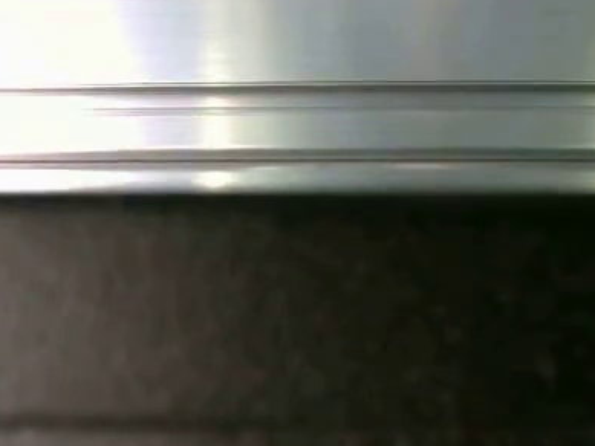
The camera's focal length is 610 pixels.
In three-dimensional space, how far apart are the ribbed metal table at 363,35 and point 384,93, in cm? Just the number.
2.0
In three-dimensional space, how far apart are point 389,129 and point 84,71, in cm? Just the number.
10.5
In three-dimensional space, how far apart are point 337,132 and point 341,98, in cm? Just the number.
1.1
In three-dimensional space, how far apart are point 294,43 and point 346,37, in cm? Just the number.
1.7
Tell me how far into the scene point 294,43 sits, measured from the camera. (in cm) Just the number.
20.3
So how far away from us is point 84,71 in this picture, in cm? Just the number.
21.4
